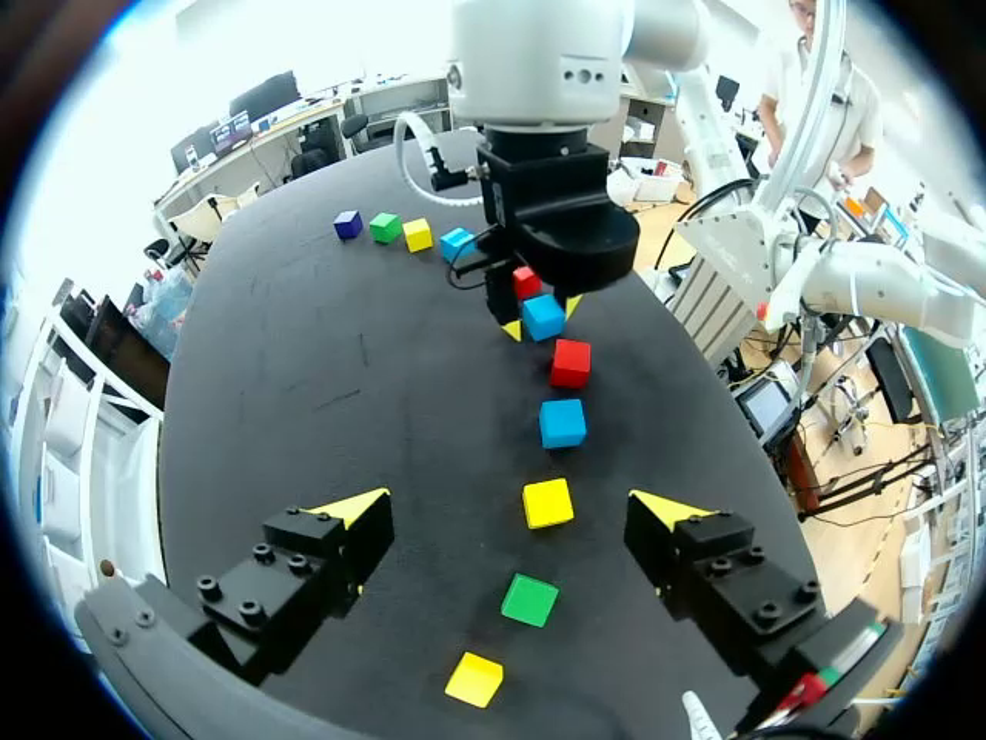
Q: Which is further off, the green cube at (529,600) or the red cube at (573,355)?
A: the red cube
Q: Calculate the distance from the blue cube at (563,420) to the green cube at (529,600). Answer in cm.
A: 13.6 cm
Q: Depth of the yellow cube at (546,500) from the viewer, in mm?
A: 214 mm
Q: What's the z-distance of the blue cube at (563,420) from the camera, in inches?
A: 9.6 in
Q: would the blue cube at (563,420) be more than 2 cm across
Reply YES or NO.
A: YES
